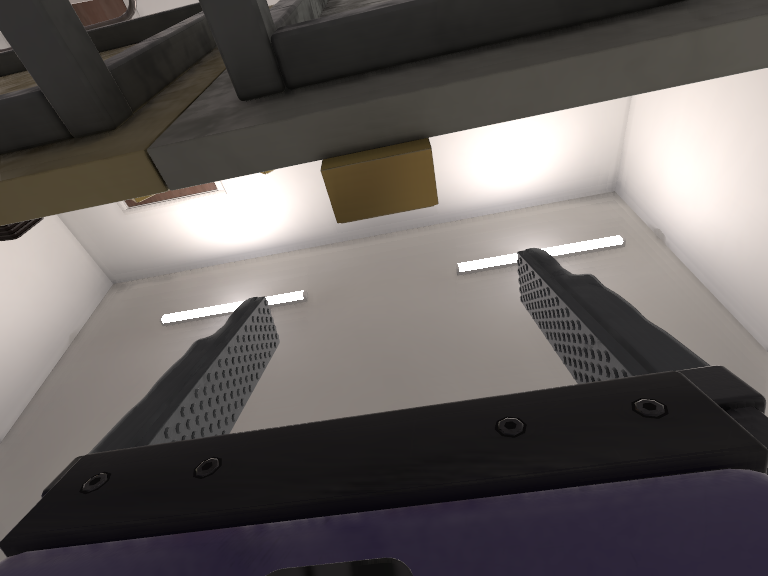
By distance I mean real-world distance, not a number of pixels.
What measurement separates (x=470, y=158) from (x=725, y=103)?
156.3cm

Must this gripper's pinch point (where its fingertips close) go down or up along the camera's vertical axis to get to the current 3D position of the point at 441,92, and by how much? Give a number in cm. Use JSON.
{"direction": "up", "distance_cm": 10.2}

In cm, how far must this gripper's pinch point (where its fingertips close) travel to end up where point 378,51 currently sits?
15.2

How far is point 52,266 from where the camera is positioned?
336.8 centimetres

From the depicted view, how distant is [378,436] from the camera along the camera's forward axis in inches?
2.74

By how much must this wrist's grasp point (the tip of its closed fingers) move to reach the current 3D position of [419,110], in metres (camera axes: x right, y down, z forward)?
(0.014, -0.095, 0.027)

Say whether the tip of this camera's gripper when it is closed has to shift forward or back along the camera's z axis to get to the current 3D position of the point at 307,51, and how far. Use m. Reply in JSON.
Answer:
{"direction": "forward", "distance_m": 0.054}

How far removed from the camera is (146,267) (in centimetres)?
387.5

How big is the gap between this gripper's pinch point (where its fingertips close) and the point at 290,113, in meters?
0.114

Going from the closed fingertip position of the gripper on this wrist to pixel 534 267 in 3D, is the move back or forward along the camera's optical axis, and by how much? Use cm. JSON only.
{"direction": "back", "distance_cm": 3.1}

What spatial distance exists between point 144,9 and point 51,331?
2.429 m

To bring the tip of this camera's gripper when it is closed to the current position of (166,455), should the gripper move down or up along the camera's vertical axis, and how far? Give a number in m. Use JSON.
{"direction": "down", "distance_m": 0.025}

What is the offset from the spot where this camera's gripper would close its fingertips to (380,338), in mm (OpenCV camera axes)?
(-27, 331, 2605)

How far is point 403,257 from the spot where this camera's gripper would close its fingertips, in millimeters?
3236

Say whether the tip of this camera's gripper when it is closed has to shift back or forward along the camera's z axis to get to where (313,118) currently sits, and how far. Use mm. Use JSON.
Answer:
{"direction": "forward", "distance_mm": 28}

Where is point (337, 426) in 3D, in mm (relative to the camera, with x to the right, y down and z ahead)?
(-8, 24, 74)

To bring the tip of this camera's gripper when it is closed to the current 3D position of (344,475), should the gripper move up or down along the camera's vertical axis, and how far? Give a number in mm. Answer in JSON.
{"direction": "down", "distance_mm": 23}

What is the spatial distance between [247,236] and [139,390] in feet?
4.903

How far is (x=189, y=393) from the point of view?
0.391 ft

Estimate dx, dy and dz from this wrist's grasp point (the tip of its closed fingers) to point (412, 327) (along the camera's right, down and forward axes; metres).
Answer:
(0.187, 0.259, 2.623)
